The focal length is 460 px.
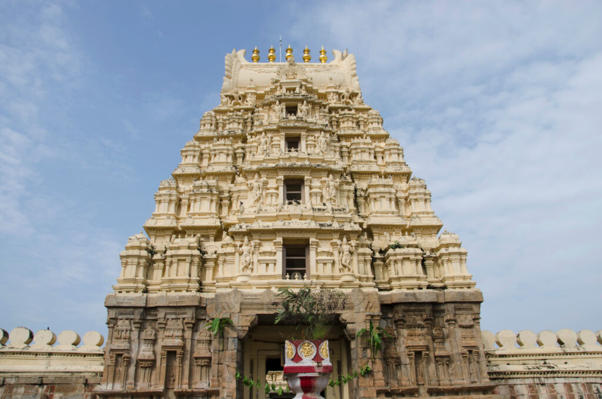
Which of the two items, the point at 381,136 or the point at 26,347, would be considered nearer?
the point at 26,347

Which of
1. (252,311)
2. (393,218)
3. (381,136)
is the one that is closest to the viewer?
(252,311)

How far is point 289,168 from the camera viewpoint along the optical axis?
68.3 feet

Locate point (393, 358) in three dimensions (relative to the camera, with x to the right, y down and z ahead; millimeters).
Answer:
(3361, 5751, 16625)

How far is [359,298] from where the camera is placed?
16.5 m

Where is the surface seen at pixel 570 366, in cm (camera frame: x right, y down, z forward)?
(1058, 656, 1797)

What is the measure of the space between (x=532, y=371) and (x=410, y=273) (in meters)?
6.04

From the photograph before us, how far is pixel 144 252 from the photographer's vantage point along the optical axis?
18328 millimetres

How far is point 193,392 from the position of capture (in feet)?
52.3

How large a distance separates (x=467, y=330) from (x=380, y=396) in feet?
14.0

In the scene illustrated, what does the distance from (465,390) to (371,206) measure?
8.48 metres

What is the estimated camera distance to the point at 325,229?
61.1ft

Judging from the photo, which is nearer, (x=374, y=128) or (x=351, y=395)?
(x=351, y=395)

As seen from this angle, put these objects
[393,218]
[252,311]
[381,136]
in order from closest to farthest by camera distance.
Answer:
[252,311] < [393,218] < [381,136]

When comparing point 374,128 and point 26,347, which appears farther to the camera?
point 374,128

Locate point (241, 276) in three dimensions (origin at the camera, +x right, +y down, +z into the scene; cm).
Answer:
(-232, 298, 1778)

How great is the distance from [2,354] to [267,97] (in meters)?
17.0

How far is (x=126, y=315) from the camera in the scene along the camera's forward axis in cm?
1703

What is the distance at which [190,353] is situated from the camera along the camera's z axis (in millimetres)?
16641

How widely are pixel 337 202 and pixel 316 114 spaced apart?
20.7ft

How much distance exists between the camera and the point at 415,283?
58.7 feet

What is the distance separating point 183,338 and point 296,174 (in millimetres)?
8512

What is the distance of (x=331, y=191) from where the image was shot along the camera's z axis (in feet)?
66.9
